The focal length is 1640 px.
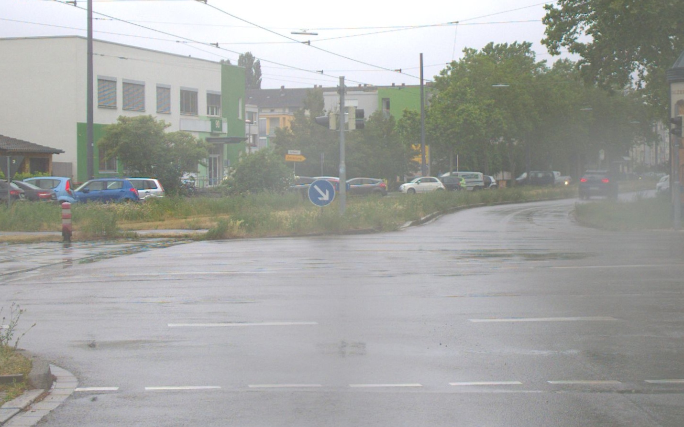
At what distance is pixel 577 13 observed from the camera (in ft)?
183

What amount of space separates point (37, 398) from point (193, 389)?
1057 mm

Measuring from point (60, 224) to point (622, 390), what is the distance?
3128 centimetres

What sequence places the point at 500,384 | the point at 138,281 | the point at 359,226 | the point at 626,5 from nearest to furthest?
1. the point at 500,384
2. the point at 138,281
3. the point at 359,226
4. the point at 626,5

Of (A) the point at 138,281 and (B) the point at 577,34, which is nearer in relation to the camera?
(A) the point at 138,281

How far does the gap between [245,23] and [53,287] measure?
16.9 m

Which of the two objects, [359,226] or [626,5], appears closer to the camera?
[359,226]

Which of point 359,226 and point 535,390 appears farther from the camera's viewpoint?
point 359,226

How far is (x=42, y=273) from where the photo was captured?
2311 cm

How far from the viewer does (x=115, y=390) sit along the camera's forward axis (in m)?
10.9

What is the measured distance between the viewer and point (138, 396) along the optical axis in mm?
10701

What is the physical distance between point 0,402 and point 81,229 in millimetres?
31148

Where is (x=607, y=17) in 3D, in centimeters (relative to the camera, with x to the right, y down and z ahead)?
(946, -693, 5847)

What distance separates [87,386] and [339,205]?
25015 mm

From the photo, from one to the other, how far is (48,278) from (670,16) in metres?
30.9

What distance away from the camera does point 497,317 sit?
16.3 metres

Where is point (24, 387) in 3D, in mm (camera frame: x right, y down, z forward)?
(-2081, 1136, 10729)

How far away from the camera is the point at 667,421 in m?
9.88

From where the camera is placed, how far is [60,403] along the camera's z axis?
10.4 meters

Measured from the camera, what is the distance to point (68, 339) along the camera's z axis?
1426 cm

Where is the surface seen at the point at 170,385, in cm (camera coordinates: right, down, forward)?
(-119, 118, 1132)

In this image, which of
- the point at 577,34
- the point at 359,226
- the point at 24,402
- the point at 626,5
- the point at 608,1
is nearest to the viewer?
the point at 24,402

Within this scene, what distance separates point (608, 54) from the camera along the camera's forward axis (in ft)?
193
